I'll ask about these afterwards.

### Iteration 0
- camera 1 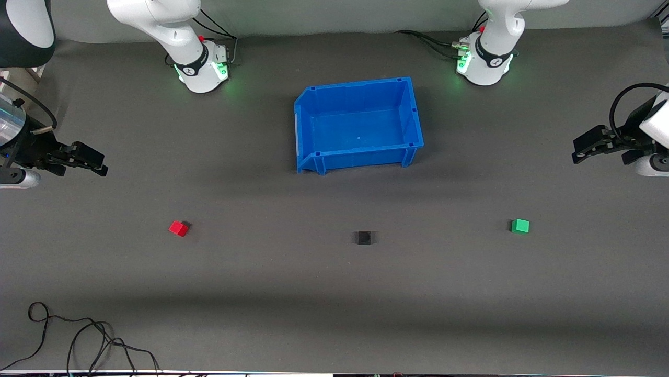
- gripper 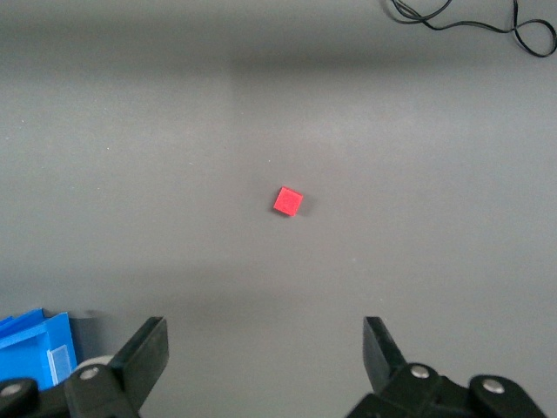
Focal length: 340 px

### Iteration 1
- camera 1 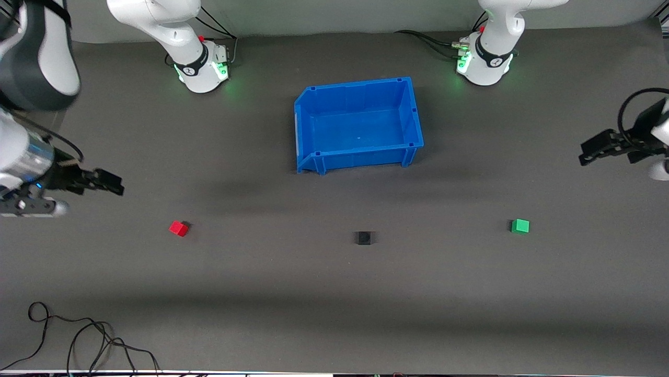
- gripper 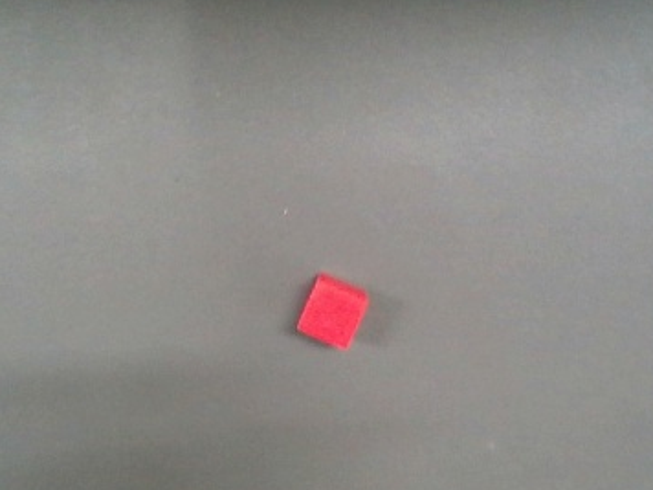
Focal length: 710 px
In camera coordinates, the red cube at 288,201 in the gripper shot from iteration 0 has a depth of 54.7 cm.
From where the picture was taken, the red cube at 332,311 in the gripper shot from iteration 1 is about 47.1 cm away.
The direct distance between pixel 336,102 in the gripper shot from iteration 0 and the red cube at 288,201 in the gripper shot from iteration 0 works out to 17.9 cm.
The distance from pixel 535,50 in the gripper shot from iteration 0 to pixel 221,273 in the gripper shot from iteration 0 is 62.7 cm.
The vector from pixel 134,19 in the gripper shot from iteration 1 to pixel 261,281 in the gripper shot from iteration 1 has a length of 19.0 cm.
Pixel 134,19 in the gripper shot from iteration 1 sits 47.5 cm from the camera.
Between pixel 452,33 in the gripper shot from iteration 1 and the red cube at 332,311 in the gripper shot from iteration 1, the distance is 19.7 cm.
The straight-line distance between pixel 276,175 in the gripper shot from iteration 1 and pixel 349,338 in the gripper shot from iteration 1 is 12.0 cm.
